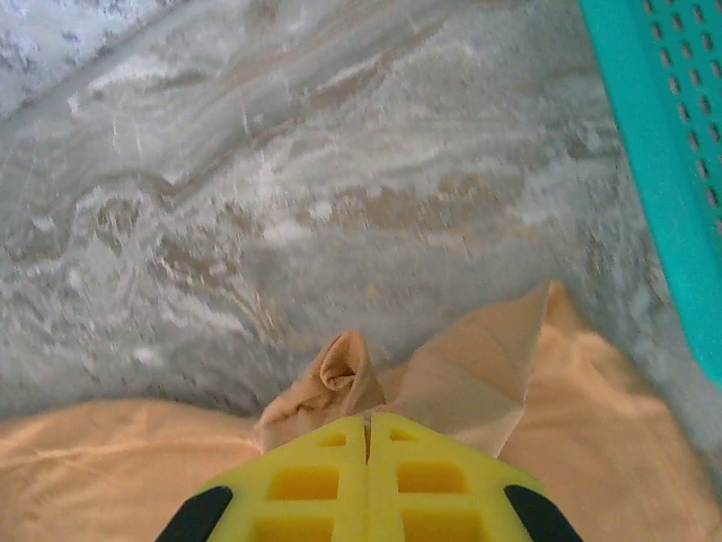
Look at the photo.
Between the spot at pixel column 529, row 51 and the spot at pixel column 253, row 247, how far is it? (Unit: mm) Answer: 216 mm
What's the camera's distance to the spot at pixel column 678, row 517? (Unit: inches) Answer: 8.2 in
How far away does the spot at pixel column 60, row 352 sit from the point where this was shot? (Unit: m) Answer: 0.388 m
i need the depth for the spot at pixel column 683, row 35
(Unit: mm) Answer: 219 mm
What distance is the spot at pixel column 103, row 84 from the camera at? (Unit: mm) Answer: 384 mm
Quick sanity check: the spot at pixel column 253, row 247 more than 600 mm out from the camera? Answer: No
